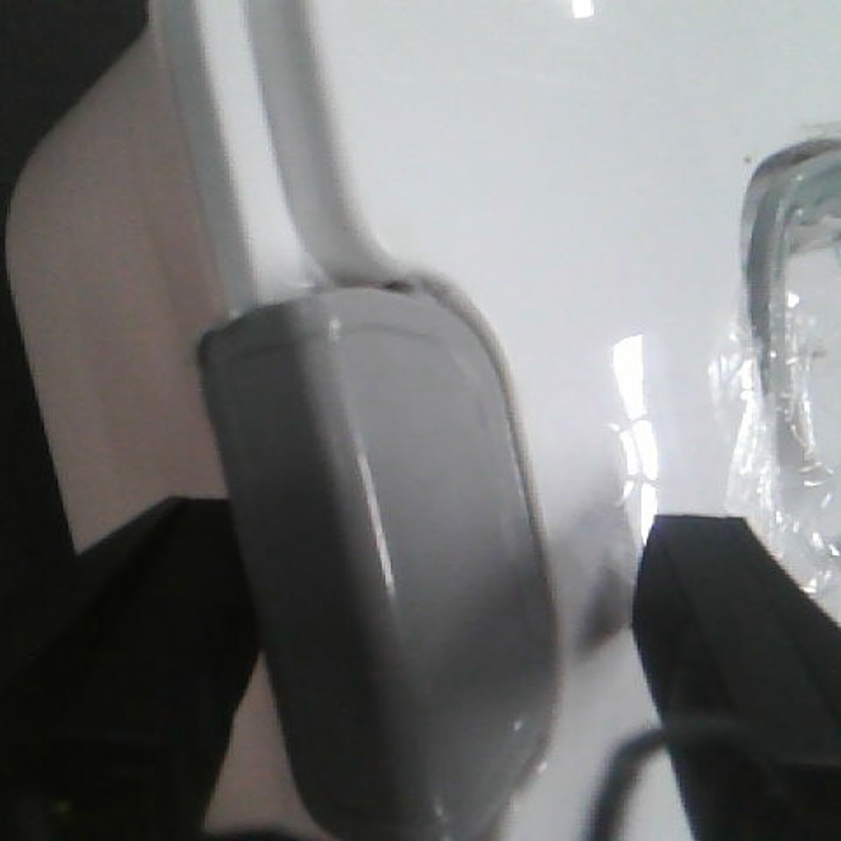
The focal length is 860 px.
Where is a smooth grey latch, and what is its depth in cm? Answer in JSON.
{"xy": [374, 579], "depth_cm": 8.4}
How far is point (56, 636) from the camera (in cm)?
7.8
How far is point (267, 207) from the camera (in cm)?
8.9
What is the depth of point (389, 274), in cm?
9.3
